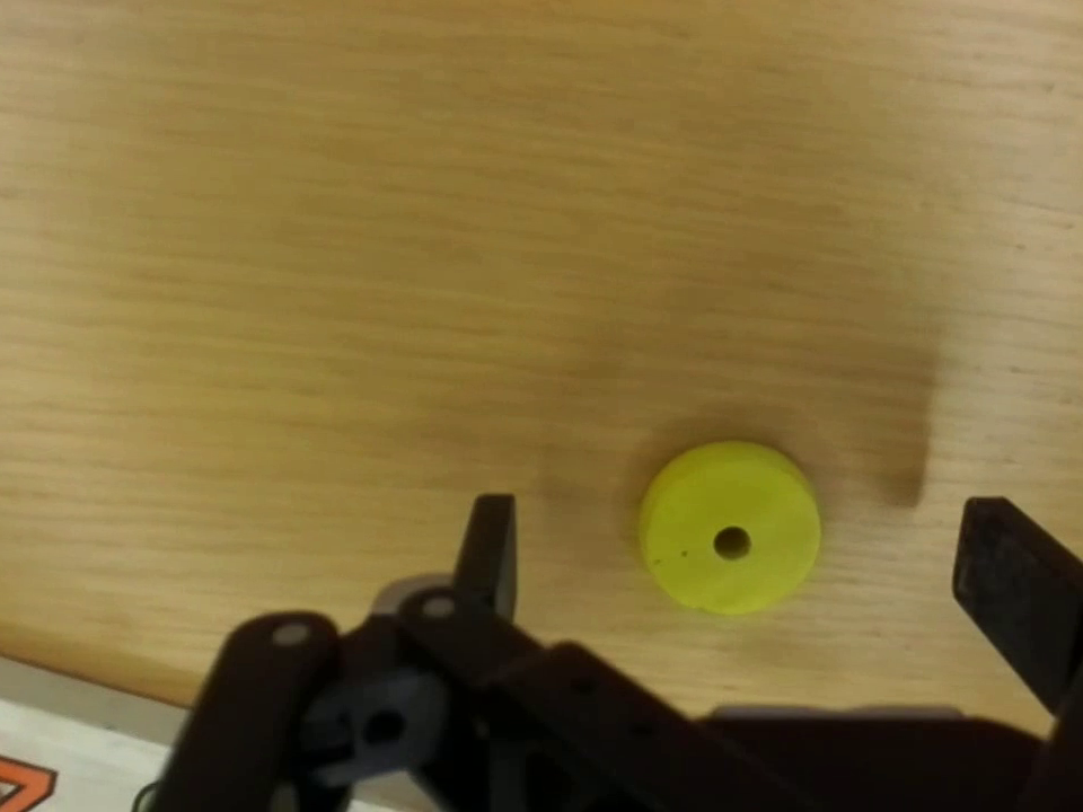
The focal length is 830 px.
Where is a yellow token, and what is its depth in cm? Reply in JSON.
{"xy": [728, 509], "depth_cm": 16.3}
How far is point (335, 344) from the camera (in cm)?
15.9
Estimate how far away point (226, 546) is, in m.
0.175
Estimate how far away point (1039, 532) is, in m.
0.138
